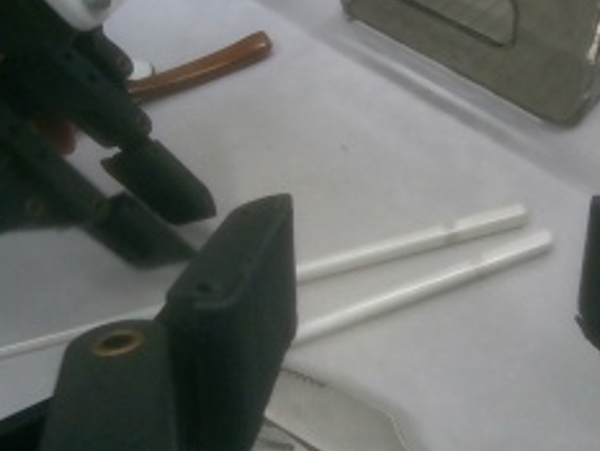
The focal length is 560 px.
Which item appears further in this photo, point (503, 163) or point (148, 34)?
point (148, 34)

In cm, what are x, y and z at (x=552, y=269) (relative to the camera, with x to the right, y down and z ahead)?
(9.8, 1.7, 20.6)

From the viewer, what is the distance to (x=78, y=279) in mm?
254

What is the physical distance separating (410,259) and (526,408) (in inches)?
2.78

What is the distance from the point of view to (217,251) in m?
0.085

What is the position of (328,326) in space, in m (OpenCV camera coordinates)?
(0.012, 0.038, 0.216)

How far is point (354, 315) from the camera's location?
0.216m

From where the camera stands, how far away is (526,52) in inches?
8.67

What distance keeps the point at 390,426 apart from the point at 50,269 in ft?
0.533

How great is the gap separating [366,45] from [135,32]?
0.456 ft

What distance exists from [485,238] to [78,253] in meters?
0.175

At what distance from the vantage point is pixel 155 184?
228 mm

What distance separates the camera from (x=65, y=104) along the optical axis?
0.204m

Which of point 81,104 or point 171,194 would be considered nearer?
point 81,104

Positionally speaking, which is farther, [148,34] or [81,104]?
[148,34]

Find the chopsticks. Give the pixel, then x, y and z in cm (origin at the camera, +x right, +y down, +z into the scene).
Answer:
(415, 292), at (4.5, 2.6, 21.5)

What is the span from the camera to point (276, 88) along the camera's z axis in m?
0.290

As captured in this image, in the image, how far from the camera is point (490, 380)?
7.55 inches
